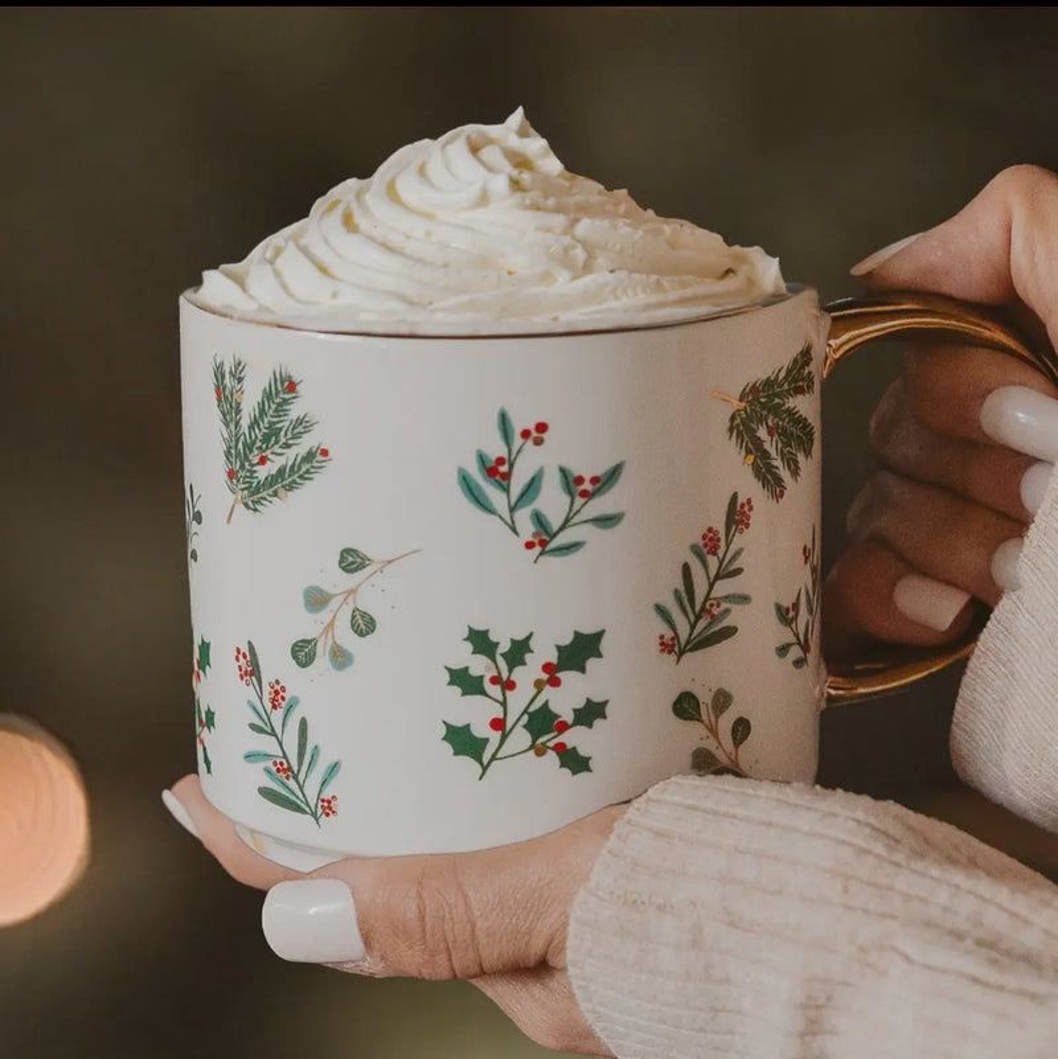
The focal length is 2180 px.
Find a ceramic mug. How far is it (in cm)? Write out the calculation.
Pixel: (511, 566)
Endpoints: (193, 652), (1026, 354)
Size in pixels = sqrt((1026 - 193)^2 + (652 - 354)^2) = 885 px
Physical size: about 12.4 cm
Distance from the camera = focal length * physical size / size in pixels = 2180 * 12.4 / 885 = 30.5 cm
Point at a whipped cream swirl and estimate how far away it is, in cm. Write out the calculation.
Pixel: (486, 251)
Endpoints: (204, 275), (775, 259)
Size in pixels = sqrt((775 - 204)^2 + (275 - 259)^2) = 571 px
Physical size: about 8.1 cm
Distance from the camera = focal length * physical size / size in pixels = 2180 * 8.1 / 571 = 30.9 cm
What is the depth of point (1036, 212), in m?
0.363
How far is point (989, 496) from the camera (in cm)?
38.6
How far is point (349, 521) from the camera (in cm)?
30.0
